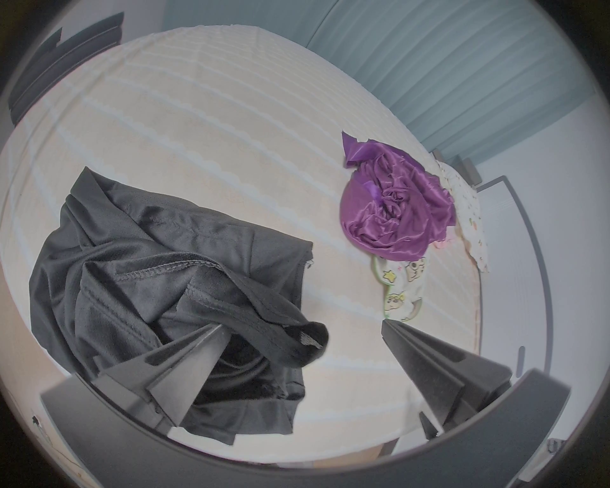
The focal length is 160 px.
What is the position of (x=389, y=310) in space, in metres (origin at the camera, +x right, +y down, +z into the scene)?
(0.145, 0.112, 0.247)

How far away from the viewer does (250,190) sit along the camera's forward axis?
19.4 centimetres

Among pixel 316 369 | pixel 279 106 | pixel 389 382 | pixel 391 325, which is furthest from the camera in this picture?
pixel 279 106

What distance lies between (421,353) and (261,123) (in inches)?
12.98

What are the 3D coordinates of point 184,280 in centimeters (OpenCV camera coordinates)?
(-8.6, 2.6, 10.1)

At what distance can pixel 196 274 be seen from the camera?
10.5 centimetres

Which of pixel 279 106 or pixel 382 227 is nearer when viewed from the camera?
pixel 382 227

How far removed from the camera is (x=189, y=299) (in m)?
0.096

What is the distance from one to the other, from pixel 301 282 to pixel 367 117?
2.069 ft

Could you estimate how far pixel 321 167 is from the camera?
0.876 feet

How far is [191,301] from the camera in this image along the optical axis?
0.315ft

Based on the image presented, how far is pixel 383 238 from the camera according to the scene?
0.230 metres

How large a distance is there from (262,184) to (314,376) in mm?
249

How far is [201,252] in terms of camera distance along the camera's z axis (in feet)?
0.452

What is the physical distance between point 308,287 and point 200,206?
0.155 m

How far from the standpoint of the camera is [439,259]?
422 mm

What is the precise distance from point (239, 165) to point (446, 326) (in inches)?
24.92

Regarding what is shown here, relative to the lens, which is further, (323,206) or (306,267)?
(323,206)

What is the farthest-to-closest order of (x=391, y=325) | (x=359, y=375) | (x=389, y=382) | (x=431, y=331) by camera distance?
(x=431, y=331) > (x=389, y=382) > (x=359, y=375) > (x=391, y=325)

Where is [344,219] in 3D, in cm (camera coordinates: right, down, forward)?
(6.1, -3.7, 24.3)

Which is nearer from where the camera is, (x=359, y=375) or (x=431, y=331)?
(x=359, y=375)

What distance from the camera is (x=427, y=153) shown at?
849 mm

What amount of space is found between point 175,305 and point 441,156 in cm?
183.9
